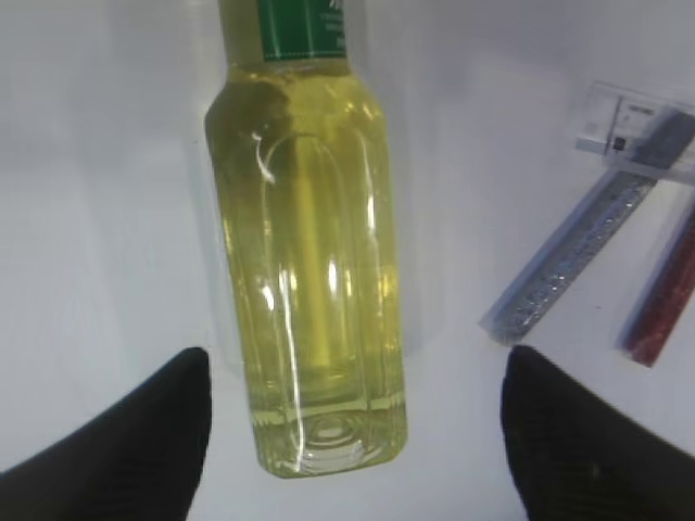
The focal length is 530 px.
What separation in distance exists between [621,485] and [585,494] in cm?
1.3

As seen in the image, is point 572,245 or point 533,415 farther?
point 572,245

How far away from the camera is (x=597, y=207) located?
24.3 cm

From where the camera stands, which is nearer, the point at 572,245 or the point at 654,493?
the point at 654,493

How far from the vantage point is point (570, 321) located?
0.262 m

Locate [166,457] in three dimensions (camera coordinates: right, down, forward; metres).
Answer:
(-0.032, 0.038, 0.095)

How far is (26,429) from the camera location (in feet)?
0.784

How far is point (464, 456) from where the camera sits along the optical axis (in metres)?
0.273

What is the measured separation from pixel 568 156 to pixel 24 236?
0.232 metres

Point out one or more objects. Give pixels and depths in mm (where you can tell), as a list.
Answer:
- silver glue stick (576, 255): 242 mm
- clear ruler (635, 122)
- bottle (306, 262): 176 mm

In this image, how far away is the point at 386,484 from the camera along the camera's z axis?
27.2 cm

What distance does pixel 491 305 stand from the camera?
253 mm

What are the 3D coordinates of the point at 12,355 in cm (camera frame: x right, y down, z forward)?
(-14.2, 4.8, 22.9)

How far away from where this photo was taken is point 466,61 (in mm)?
222

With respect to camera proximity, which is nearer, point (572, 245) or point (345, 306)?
point (345, 306)

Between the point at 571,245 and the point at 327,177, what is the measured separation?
0.131 m

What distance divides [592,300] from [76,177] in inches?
9.30

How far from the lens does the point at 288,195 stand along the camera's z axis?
17.0 cm
